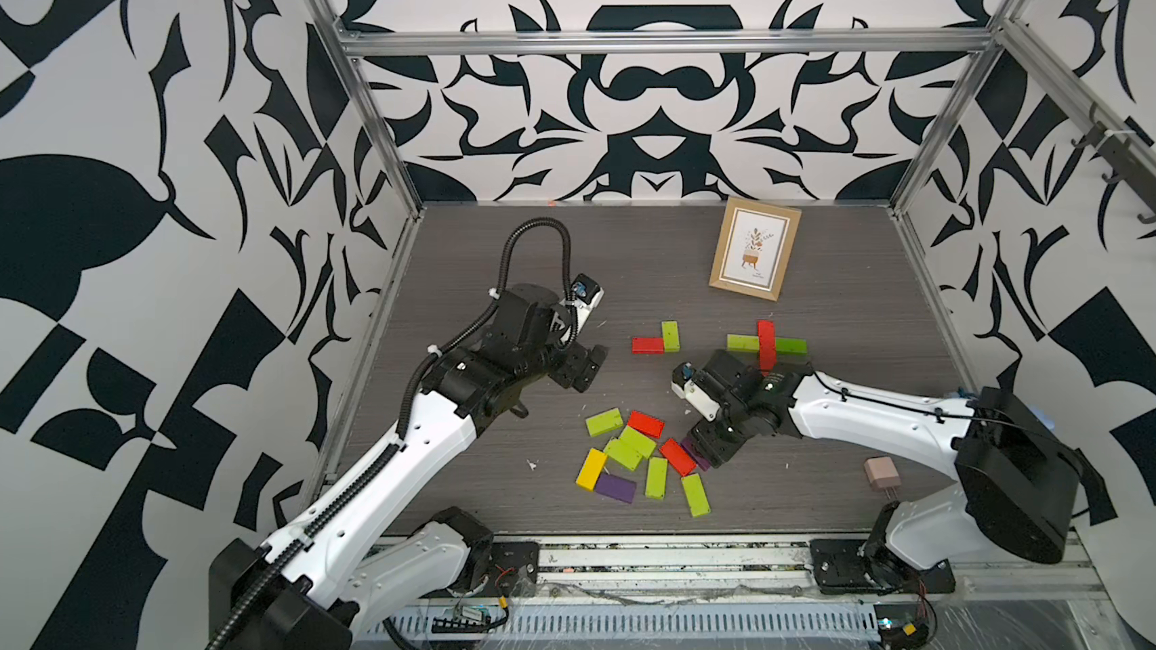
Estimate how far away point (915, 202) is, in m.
1.232
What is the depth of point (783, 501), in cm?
82.3
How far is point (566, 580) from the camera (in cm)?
74.7
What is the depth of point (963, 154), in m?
1.046
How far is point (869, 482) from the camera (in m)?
0.835
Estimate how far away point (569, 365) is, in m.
0.685
